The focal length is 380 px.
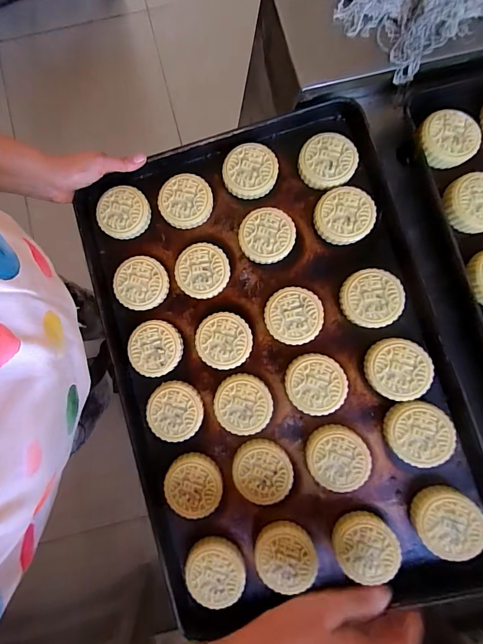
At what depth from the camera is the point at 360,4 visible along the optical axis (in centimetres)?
45.6

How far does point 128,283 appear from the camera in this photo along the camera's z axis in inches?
18.91

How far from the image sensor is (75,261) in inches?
34.32

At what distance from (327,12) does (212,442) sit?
23.19 inches

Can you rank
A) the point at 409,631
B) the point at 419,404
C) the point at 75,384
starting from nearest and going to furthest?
the point at 75,384 < the point at 409,631 < the point at 419,404

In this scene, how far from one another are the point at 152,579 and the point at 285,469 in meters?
0.964

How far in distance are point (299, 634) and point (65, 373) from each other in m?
0.304

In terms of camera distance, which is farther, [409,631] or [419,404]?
[419,404]

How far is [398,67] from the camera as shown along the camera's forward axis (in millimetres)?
470

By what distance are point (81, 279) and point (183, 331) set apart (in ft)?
1.650

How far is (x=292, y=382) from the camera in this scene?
0.489 meters

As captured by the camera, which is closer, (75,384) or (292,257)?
(75,384)

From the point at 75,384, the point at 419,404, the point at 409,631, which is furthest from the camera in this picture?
the point at 419,404

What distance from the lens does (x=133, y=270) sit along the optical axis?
0.480 metres

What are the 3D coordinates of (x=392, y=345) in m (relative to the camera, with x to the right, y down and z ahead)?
(0.176, 0.023, 0.484)

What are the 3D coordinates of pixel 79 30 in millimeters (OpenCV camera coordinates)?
(-639, -1147, 1301)

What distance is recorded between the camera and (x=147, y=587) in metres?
1.173

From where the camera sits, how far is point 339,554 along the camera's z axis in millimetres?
492

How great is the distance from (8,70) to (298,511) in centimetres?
179.1

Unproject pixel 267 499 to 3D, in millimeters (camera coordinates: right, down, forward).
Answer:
(26, 207, 489)

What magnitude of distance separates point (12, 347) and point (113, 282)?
0.781 ft

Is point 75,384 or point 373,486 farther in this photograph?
point 373,486

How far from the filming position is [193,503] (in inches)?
19.26
